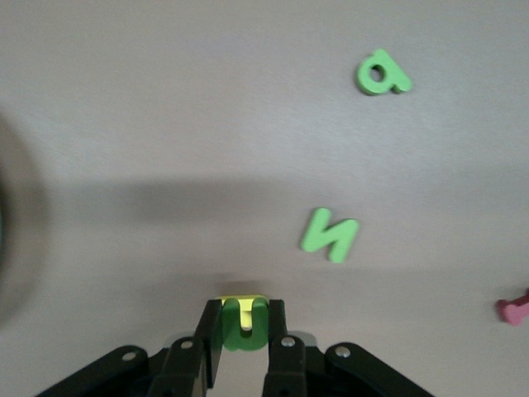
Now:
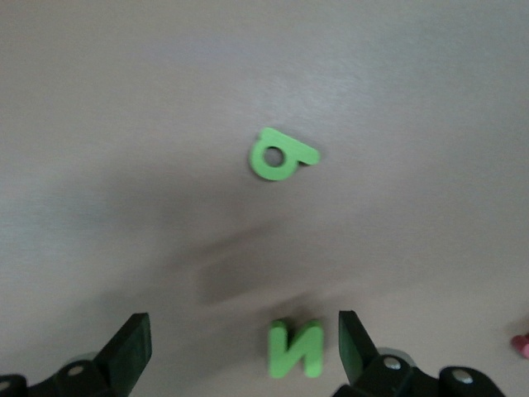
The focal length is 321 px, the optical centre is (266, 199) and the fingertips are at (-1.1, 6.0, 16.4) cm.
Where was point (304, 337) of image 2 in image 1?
[342, 225]
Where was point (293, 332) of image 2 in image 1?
[334, 219]
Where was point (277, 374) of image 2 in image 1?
[308, 247]
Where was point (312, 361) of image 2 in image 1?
[339, 248]
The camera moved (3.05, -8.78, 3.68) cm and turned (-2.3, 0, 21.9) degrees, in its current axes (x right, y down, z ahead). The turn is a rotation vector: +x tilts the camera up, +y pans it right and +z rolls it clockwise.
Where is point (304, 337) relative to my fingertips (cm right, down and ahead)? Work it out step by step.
Match in image 1: (342, 225)
Lens distortion: small
With the camera's turn undone = (342, 225) rotated by (2.3, 0, -21.9) degrees = (344, 182)
Shift in y = 182 - 337 = -155 px
Pixels from centre = 182 - 199 = -17 px
Depth = (focal length × move down - pixels from centre × move ahead) / shift = (321 × (-8.78) - (-17) × 3.68) / (-155) = (-2818.38 - (-62.56)) / (-155) = -2755.82 / (-155) = 17.8 cm
Right of the camera = (x - centre x) × depth / focal length = (304 - 266) × 17.8 / 321 = 2.1 cm
Down from the camera = (y - centre y) × depth / focal length = (337 - 199) × 17.8 / 321 = 7.7 cm
From the fingertips = (right, down, depth) - fingertips = (2.1, 7.7, 17.8) - (-1.1, 6.0, 16.4) = (3.2, 1.7, 1.4) cm
Between the fingers? no
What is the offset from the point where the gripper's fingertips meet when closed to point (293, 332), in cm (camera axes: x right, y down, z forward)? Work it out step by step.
Match in image 1: (334, 219)
Lens distortion: small
With the camera's turn undone = (334, 219) rotated by (2.3, 0, -21.9) degrees = (334, 180)
Shift in y = 180 - 332 = -152 px
Pixels from centre = 180 - 199 = -19 px
Depth = (focal length × move down - pixels from centre × move ahead) / shift = (321 × (-8.78) - (-19) × 3.68) / (-152) = (-2818.38 - (-69.92)) / (-152) = -2748.46 / (-152) = 18.1 cm
Right of the camera = (x - centre x) × depth / focal length = (293 - 266) × 18.1 / 321 = 1.5 cm
Down from the camera = (y - centre y) × depth / focal length = (332 - 199) × 18.1 / 321 = 7.5 cm
From the fingertips = (right, down, depth) - fingertips = (1.5, 7.5, 18.1) - (-1.1, 6.0, 16.4) = (2.6, 1.5, 1.7) cm
Between the fingers? no
